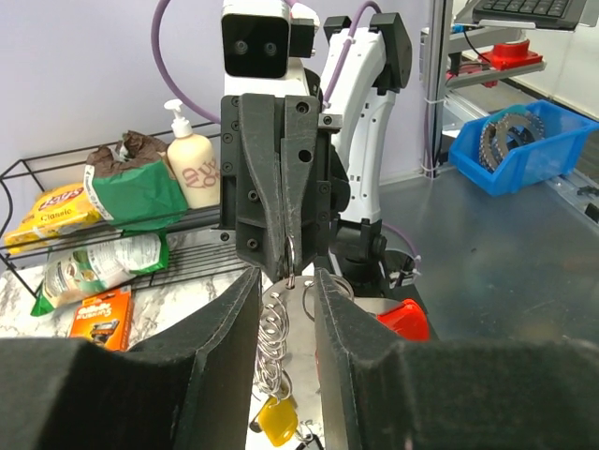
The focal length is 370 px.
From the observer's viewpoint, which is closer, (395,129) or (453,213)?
(453,213)

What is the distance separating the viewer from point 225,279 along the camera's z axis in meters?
0.73

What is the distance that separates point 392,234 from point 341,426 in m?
0.71

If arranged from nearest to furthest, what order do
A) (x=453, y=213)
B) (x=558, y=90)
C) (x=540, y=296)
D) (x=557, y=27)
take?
(x=557, y=27) < (x=540, y=296) < (x=453, y=213) < (x=558, y=90)

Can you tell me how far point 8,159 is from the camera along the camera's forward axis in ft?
2.43

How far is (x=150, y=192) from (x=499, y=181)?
67.8 centimetres

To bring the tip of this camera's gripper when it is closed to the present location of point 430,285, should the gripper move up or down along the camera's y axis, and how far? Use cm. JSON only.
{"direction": "down", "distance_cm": 7.9}

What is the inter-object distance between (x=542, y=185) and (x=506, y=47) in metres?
0.70

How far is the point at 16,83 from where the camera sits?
66.0cm

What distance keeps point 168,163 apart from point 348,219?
0.32m

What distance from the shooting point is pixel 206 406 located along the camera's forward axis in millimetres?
64

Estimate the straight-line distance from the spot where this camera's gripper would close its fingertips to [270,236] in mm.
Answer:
31

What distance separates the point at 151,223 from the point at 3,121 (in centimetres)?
36.6

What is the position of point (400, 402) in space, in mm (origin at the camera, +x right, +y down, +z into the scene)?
(9, 15, 32)

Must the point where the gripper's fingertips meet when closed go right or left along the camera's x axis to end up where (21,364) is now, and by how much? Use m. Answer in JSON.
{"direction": "left", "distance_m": 0.019}

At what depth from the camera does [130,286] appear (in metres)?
0.72

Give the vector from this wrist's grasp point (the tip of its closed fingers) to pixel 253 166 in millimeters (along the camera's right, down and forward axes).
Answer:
(-21, -54, 54)

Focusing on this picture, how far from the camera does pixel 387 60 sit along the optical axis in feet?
1.54

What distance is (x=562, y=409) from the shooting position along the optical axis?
3.0 centimetres

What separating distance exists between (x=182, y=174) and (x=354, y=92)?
0.34 m

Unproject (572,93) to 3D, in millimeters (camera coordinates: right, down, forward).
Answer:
(1697, -854, 2276)

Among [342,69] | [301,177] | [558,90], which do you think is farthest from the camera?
[558,90]

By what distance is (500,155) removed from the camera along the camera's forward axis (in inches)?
30.84

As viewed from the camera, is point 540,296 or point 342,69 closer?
point 342,69

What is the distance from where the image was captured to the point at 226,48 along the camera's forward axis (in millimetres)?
225

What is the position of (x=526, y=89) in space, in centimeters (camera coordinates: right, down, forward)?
(162.8, -101.4, 263.0)

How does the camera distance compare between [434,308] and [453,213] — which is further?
[453,213]
